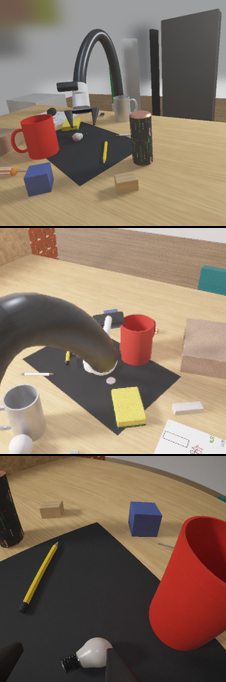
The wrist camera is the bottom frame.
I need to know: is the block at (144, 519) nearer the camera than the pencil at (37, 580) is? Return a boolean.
False

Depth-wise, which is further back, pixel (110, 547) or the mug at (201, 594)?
Pixel (110, 547)

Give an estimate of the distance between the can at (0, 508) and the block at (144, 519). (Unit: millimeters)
234 mm

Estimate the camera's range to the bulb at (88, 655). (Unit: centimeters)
13 cm

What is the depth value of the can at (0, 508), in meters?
0.20 m

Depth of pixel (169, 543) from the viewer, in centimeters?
28 cm

